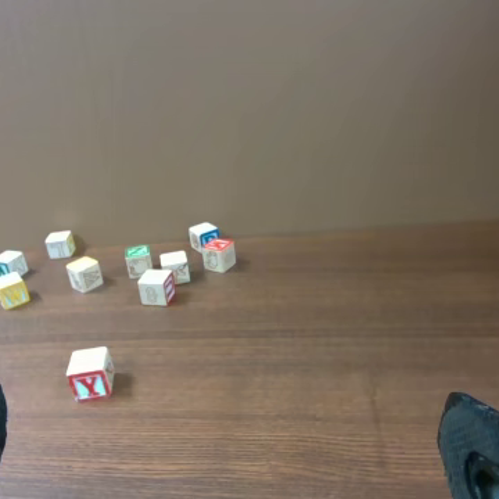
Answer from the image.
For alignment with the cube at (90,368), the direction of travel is left.
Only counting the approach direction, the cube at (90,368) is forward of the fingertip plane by twenty-two centimetres.
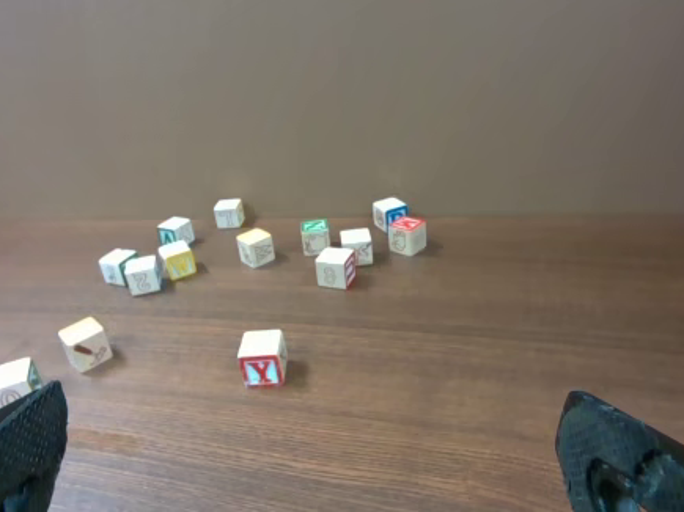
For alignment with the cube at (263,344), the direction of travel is left.
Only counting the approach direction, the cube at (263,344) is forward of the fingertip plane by twenty-four centimetres.
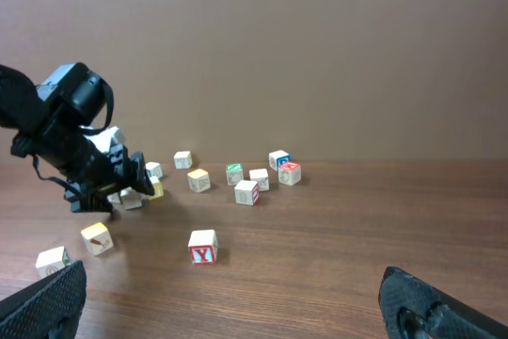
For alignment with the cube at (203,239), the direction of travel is left.
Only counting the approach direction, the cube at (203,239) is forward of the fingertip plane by twenty-four centimetres.
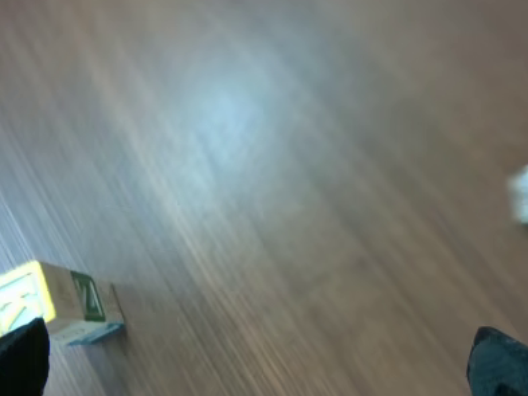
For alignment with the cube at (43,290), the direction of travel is left.
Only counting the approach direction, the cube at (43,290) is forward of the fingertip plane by nine centimetres.
